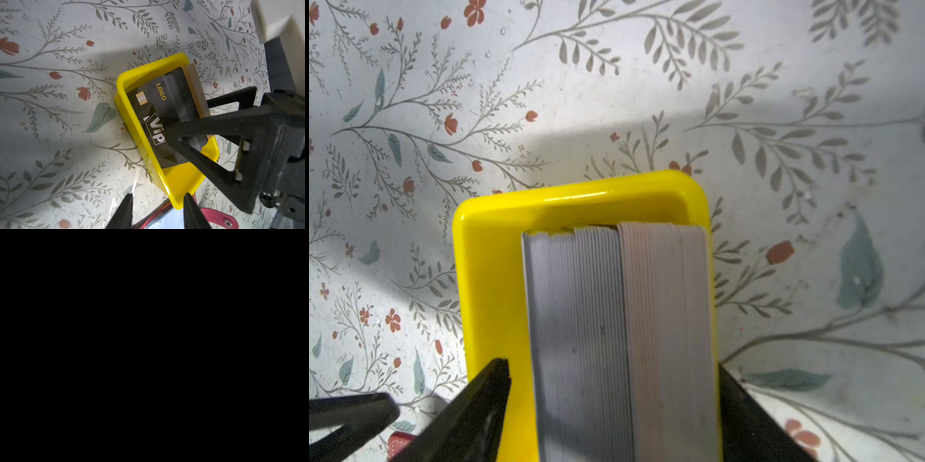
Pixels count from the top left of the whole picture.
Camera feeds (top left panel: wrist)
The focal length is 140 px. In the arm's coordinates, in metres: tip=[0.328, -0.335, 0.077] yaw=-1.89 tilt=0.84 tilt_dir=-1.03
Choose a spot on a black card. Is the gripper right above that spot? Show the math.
Black card: pixel (152, 115)
Where the gripper would land: (120, 182)
Offset right in the image ~ 0.017 m
Offset up in the image ~ 0.064 m
Image right, in the arm's axes = (cos(yaw), sin(yaw)) = (cos(-1.89), sin(-1.89)) = (-0.314, -0.949)
Image up, in the arm's axes = (-sin(yaw), cos(yaw)) = (0.949, -0.314)
Move = offset right * image right + offset up * image up = 0.017 * (-0.314, -0.949) + 0.064 * (0.949, -0.314) = (0.055, -0.036) m
New position = tip + move = (0.328, -0.335) + (0.055, -0.036) = (0.383, -0.371) m
Length of the move = sqrt(0.055**2 + (-0.036)**2) = 0.066 m
Lined up (within 0.02 m)? 0.066 >= 0.02, so no
